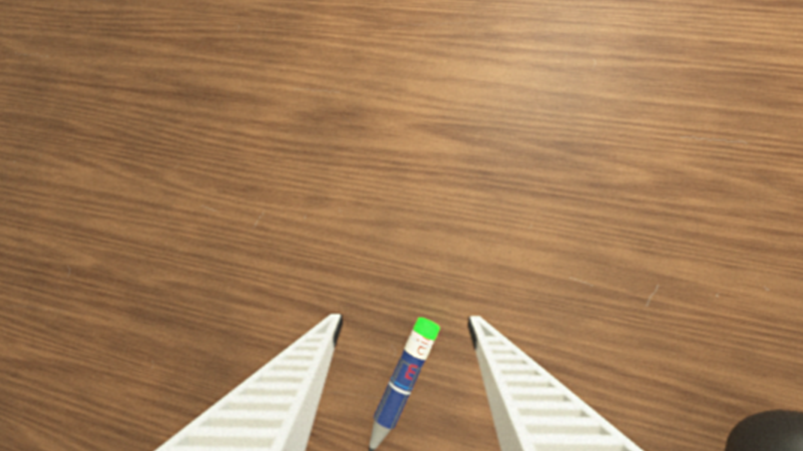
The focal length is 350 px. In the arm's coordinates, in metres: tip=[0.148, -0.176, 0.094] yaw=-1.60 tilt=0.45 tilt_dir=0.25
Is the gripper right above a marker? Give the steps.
Marker: pixel (403, 379)
Spot straight below the gripper: (429, 302)
Error right in the picture ≈ -0.016 m
Error up in the picture ≈ -0.053 m
Picture right, in the arm's axes = (cos(yaw), sin(yaw)) = (cos(-1.60), sin(-1.60)) = (-0.029, -1.000)
Picture up, in the arm's axes = (-sin(yaw), cos(yaw)) = (1.000, -0.029)
Move = error right × picture right + error up × picture up = -0.016 × (-0.029, -1.000) + (-0.053) × (1.000, -0.029) = (-0.053, 0.018) m
Target = tip + move = (0.148, -0.176) + (-0.053, 0.018) = (0.095, -0.158) m
Distance to move = √((-0.053)² + 0.018²) = 0.056 m
Lined up (within 0.02 m)? 0.056 ≥ 0.02, so no
